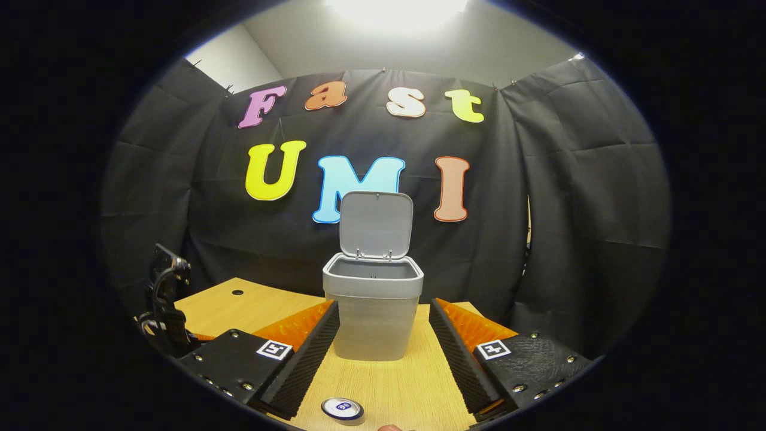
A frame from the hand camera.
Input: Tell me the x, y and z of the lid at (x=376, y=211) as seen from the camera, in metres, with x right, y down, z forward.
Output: (-0.027, -0.029, 0.492)
